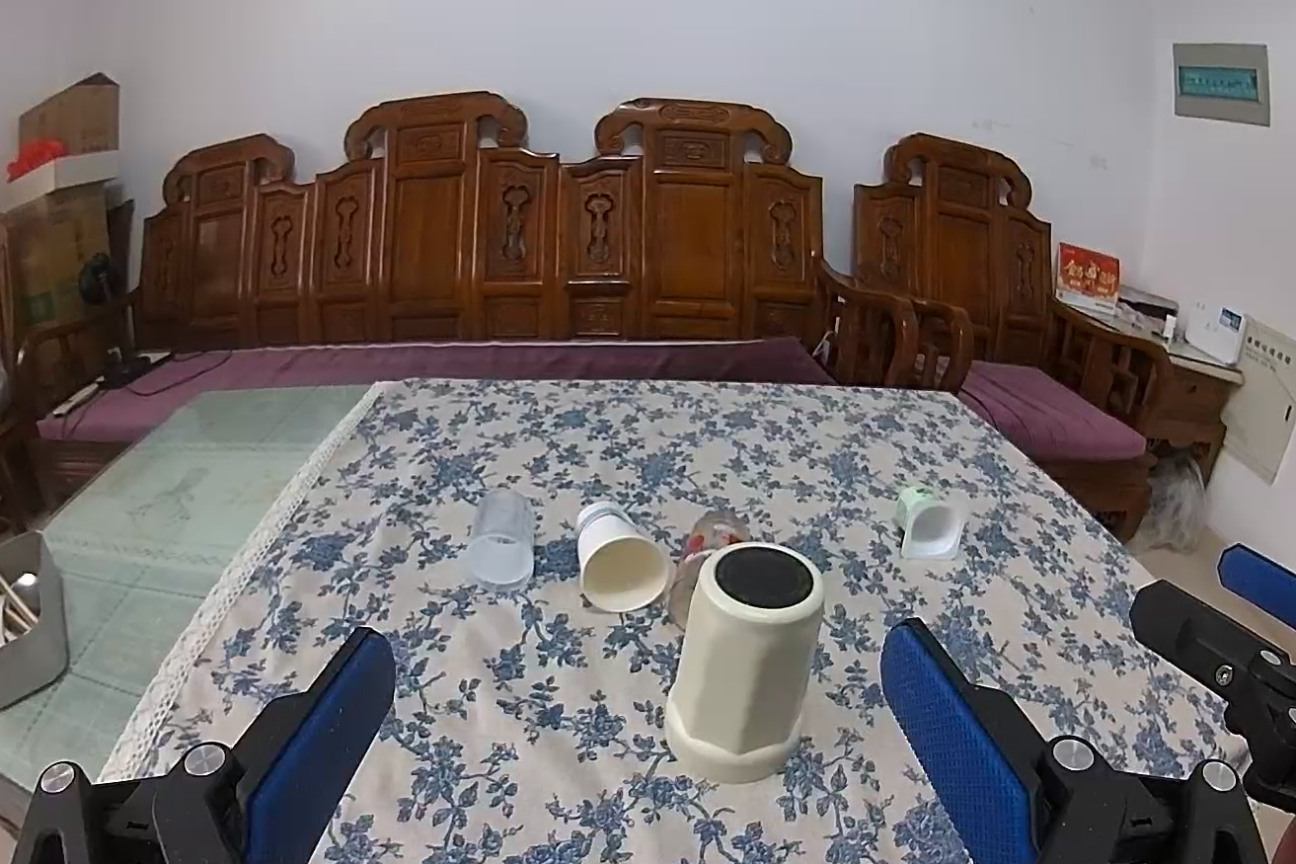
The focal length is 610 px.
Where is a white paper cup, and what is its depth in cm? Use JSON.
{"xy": [627, 569], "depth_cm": 47.1}
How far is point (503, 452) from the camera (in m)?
0.71
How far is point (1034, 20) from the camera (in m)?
1.24
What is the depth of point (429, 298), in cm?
149.7
